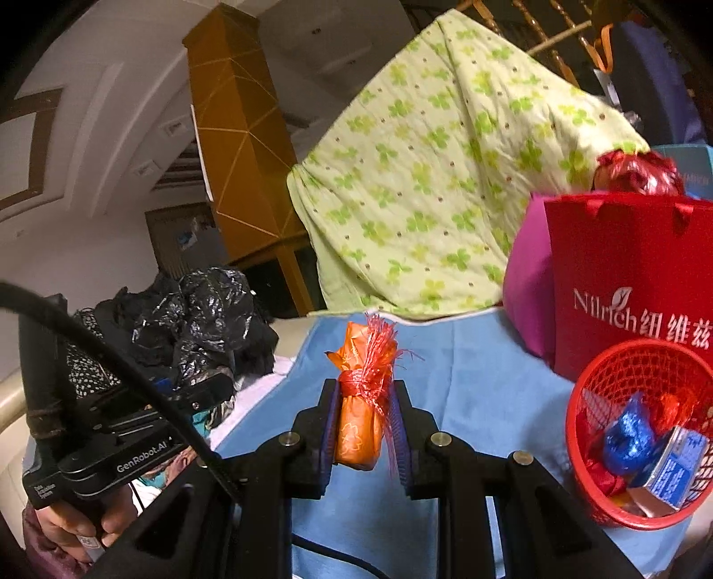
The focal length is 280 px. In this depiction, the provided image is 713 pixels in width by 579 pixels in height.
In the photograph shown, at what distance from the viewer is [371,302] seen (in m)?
1.20

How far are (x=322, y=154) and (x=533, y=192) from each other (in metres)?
0.98

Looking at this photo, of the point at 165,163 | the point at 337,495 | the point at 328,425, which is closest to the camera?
the point at 328,425

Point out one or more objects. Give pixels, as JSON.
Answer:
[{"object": "red paper gift bag", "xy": [632, 276]}, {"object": "round red mesh basket", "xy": [642, 369]}]

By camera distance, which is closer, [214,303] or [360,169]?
[214,303]

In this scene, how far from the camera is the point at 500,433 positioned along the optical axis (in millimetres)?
367

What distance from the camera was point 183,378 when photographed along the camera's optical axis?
0.17 meters

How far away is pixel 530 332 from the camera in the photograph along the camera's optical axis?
1.686ft

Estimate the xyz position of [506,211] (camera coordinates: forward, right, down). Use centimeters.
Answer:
(81.0, 50.8, -35.6)

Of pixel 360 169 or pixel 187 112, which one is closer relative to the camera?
pixel 360 169

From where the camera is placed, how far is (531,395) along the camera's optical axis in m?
0.41

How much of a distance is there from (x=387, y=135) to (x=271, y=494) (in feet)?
4.24

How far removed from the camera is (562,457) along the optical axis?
26.6 centimetres

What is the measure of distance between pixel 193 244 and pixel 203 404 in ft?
15.67

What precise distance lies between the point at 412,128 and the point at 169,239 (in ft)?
14.69

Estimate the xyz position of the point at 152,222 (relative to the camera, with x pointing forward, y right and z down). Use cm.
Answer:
(344.1, -352.5, -153.9)

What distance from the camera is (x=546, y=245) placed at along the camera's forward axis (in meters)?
0.47

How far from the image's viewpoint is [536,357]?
505mm
